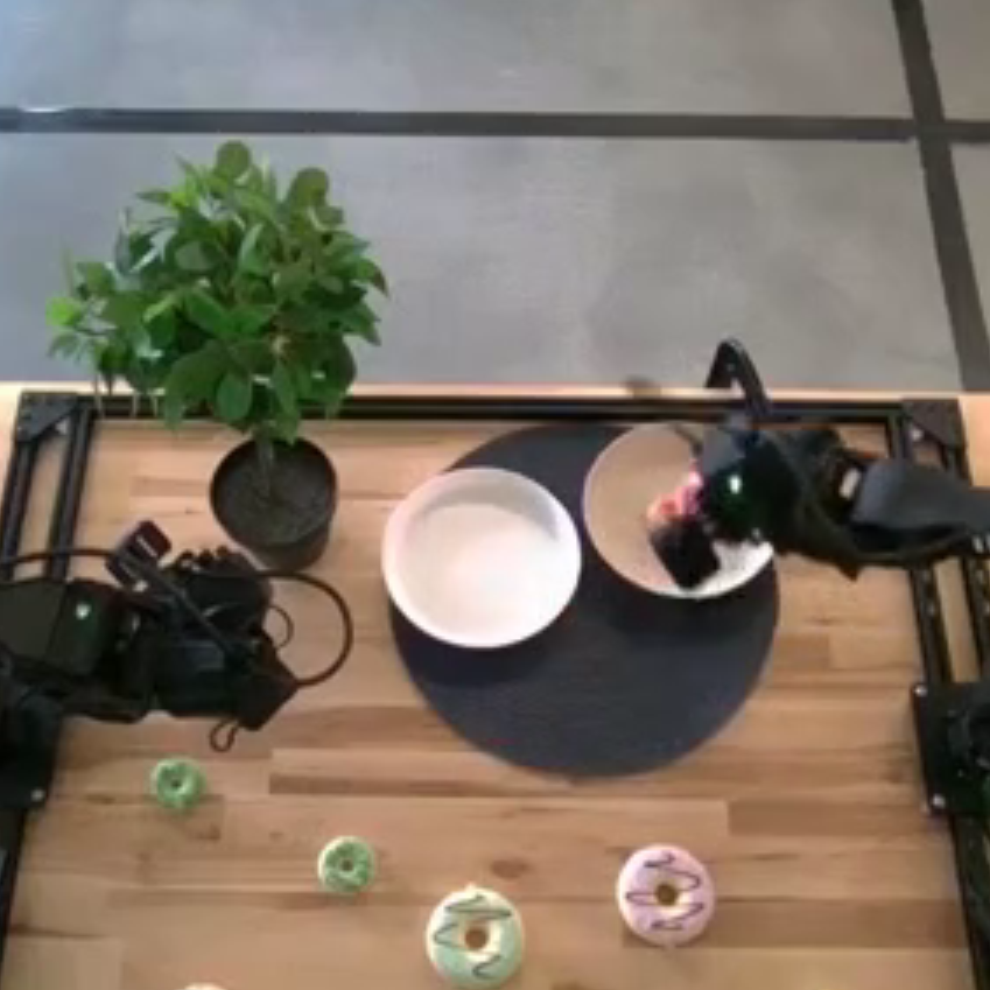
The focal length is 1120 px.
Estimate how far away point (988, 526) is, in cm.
75.0
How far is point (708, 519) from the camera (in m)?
0.963
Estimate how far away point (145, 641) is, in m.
0.757
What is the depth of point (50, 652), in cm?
71.2
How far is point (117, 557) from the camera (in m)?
0.876
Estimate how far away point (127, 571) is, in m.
0.877
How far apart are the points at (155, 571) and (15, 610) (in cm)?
17.0
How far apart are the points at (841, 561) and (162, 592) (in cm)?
53.0
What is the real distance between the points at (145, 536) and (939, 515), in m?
0.584
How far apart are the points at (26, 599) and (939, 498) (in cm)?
62.2
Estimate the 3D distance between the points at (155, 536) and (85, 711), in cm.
15.2
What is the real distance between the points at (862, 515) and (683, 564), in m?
0.188
